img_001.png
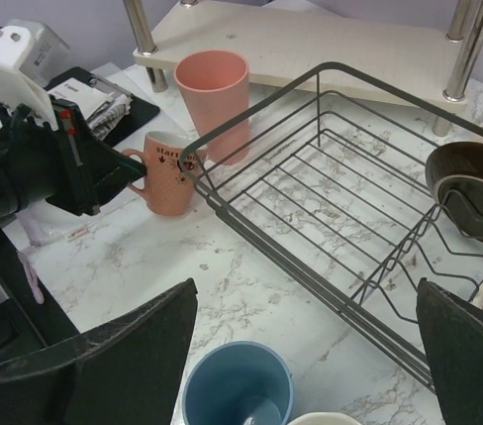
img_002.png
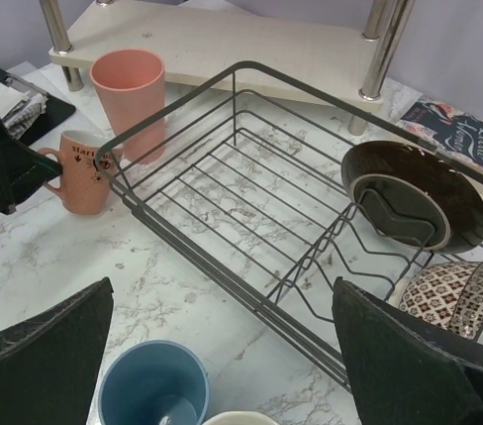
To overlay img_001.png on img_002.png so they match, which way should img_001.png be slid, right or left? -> left
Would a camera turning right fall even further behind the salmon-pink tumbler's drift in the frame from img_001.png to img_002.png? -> yes
